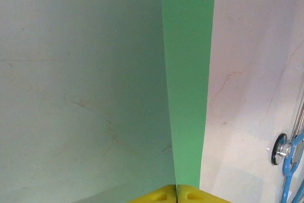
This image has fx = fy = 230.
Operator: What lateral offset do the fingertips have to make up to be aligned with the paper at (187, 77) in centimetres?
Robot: right by 0.7
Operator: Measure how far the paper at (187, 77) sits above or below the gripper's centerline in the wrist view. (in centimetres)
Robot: up by 2.8
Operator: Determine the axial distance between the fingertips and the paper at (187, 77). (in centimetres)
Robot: 7.2
